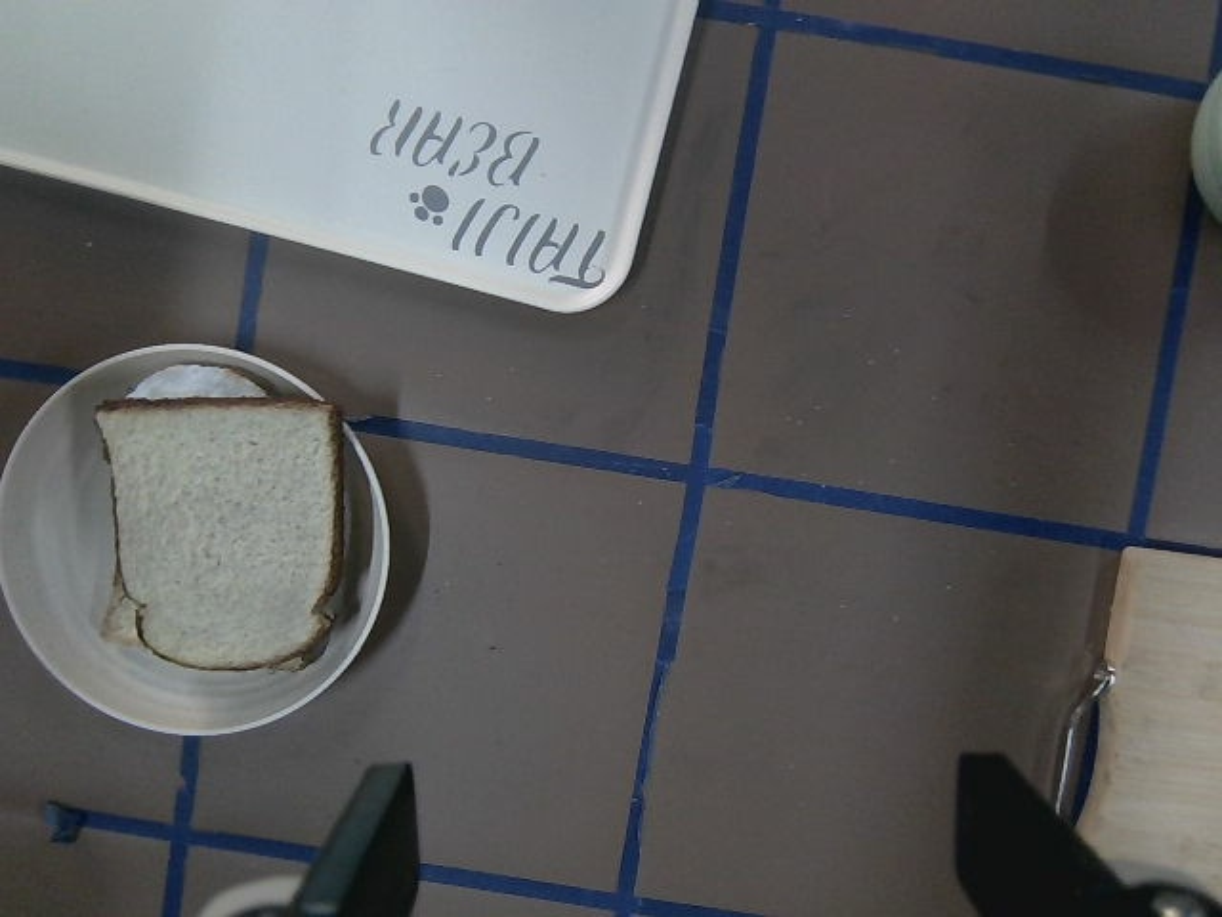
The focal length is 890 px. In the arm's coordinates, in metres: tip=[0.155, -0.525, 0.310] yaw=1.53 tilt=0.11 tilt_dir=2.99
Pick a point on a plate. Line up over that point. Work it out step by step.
Plate: at (58, 520)
Going straight down, the gripper lands at: (633, 565)
Error right in the image ≈ -0.302 m
Error up in the image ≈ 0.030 m
Image right, in the arm's axes = (cos(yaw), sin(yaw)) = (cos(1.53), sin(1.53)) = (0.041, 0.999)
Image up, in the arm's axes = (-sin(yaw), cos(yaw)) = (-0.999, 0.041)
Move = error right × image right + error up × image up = -0.302 × (0.041, 0.999) + 0.030 × (-0.999, 0.041) = (-0.042, -0.300) m
Target = tip + move = (0.155, -0.525) + (-0.042, -0.300) = (0.113, -0.825) m
Length of the move = √((-0.042)² + (-0.300)²) = 0.303 m
Lined up already (within 0.02 m)? 0.303 ≥ 0.02, so no
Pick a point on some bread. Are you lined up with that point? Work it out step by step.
Bread: at (226, 488)
Going straight down, the gripper lands at: (633, 565)
Error right in the image ≈ -0.197 m
Error up in the image ≈ 0.046 m
Image right, in the arm's axes = (cos(yaw), sin(yaw)) = (cos(1.53), sin(1.53)) = (0.041, 0.999)
Image up, in the arm's axes = (-sin(yaw), cos(yaw)) = (-0.999, 0.041)
Move = error right × image right + error up × image up = -0.197 × (0.041, 0.999) + 0.046 × (-0.999, 0.041) = (-0.054, -0.195) m
Target = tip + move = (0.155, -0.525) + (-0.054, -0.195) = (0.101, -0.720) m
Length of the move = √((-0.054)² + (-0.195)²) = 0.202 m
Lined up (within 0.02 m)? 0.202 ≥ 0.02, so no
